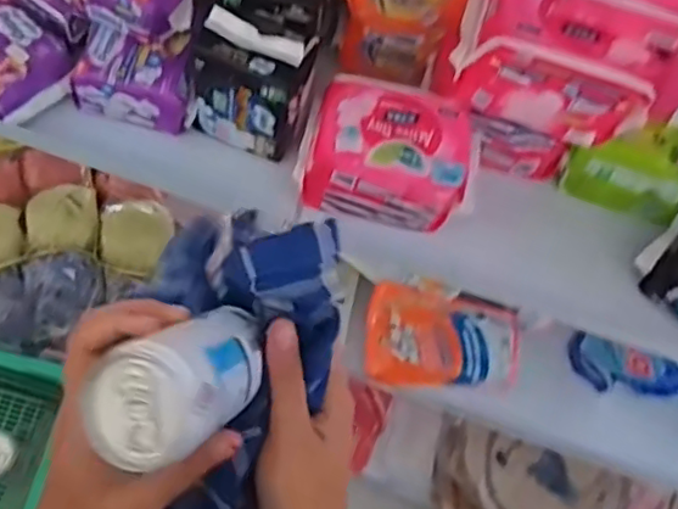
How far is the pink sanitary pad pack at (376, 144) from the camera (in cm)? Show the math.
Opposite edges: (306, 136), (474, 174)
Actual span ≈ 14.9 cm
Span in the image = √((474 - 306)² + (174 - 136)²) = 172 px
Focal length ≈ 710 px
Distance from the camera = focal length × actual span / span in the image = 710 × 14.9 / 172 = 61.5 cm
